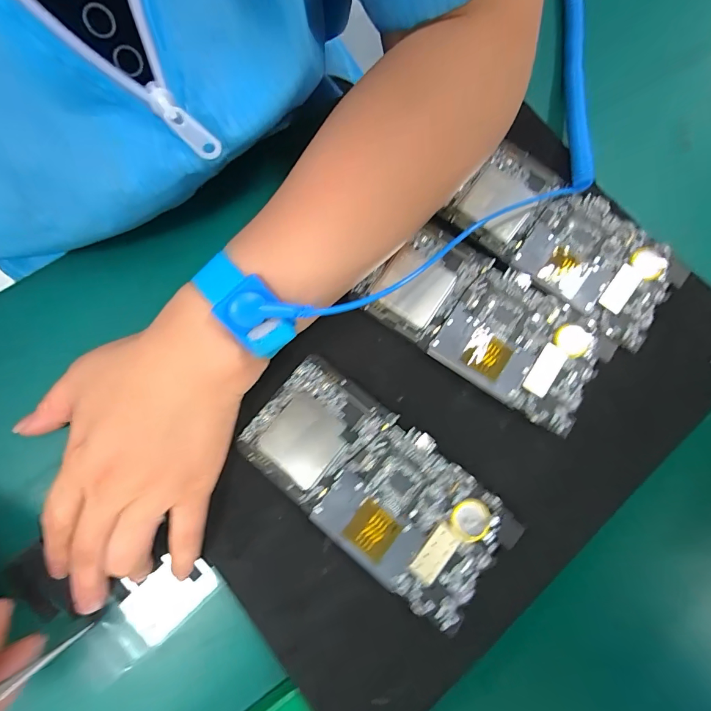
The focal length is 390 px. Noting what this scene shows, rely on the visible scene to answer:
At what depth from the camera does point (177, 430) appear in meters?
0.19

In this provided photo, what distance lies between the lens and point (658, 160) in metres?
0.64

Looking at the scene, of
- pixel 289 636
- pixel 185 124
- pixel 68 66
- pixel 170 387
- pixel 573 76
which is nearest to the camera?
pixel 68 66

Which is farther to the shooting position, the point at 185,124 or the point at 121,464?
the point at 121,464

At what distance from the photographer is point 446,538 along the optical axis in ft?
0.69

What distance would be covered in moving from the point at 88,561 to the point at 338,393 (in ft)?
0.52

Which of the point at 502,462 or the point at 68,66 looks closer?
the point at 68,66

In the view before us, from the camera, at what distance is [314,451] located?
0.742ft

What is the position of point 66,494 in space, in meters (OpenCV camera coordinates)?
(-0.148, 0.071, 0.199)

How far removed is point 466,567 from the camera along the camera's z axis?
0.21 metres

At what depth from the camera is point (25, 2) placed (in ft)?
0.36

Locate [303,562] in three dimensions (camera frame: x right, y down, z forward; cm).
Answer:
(-3.0, 11.9, 22.3)

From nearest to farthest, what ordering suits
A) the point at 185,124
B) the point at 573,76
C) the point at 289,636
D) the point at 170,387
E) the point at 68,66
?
the point at 68,66, the point at 185,124, the point at 170,387, the point at 289,636, the point at 573,76

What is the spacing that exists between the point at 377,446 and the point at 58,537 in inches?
6.97

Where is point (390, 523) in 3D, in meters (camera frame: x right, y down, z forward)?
(0.019, 0.092, 0.214)

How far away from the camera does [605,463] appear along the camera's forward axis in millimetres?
221

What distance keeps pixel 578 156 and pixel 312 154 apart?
18.0cm

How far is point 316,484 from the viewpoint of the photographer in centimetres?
22.2

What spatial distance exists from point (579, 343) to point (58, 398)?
0.998 feet

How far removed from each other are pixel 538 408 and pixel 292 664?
0.644ft

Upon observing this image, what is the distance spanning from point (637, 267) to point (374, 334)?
17.1 centimetres

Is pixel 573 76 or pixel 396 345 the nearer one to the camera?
pixel 396 345

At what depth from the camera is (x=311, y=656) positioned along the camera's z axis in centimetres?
20.8
